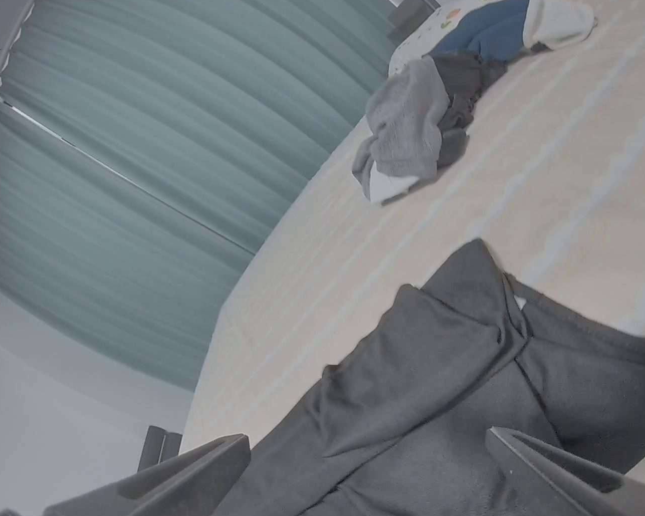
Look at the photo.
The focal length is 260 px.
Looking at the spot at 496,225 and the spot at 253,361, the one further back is the spot at 253,361.
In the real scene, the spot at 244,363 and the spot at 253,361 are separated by seven centimetres, point to point.
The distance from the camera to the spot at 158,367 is two hundred three centimetres.
